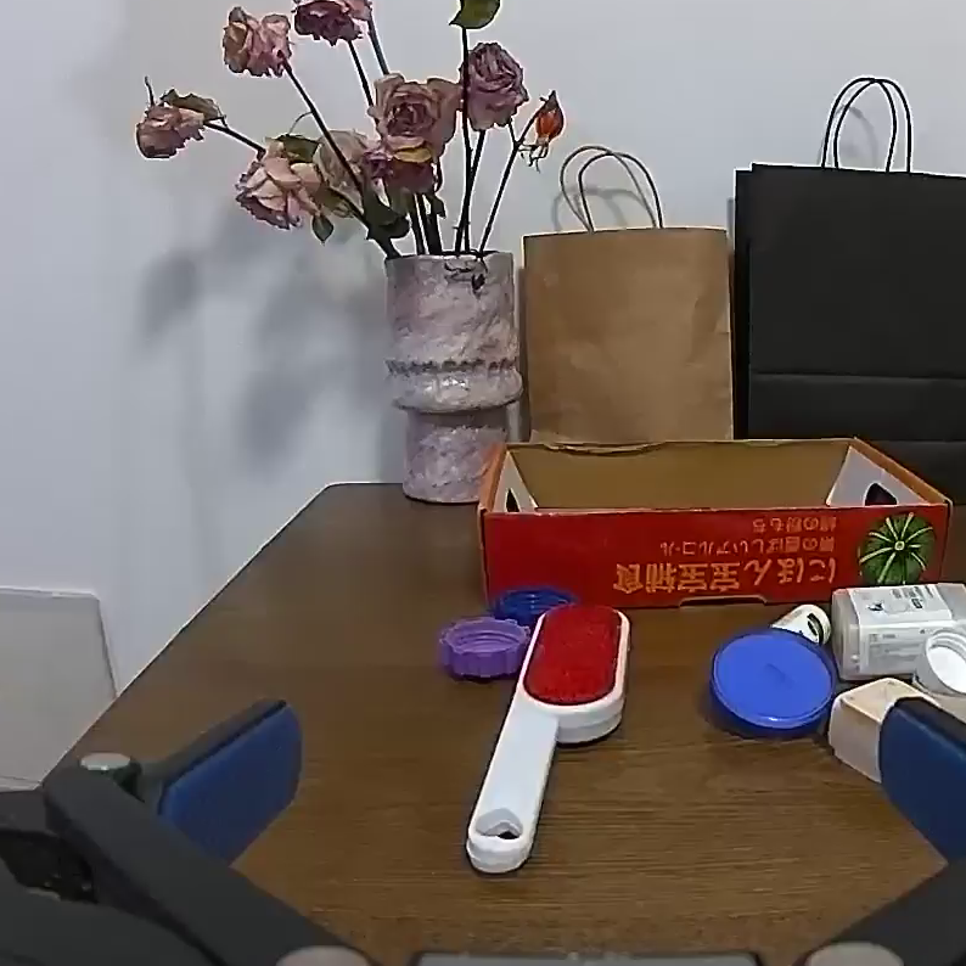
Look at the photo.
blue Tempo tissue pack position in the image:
Can't see any blue Tempo tissue pack
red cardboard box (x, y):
720,554
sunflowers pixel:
Can't see any sunflowers
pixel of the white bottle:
903,627
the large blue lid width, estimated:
6.7 cm
